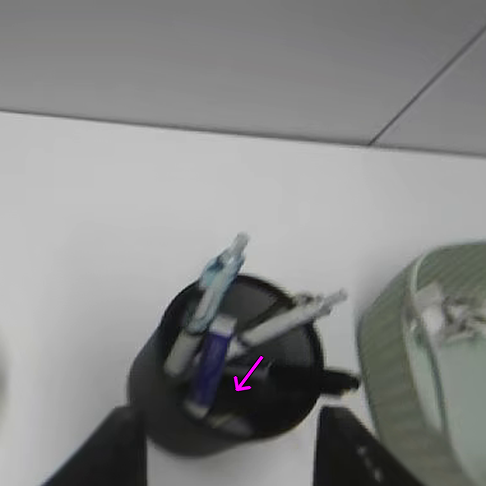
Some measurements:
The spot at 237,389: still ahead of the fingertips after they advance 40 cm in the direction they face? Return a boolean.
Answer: false
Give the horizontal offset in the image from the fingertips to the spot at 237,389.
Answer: right 0.6 cm
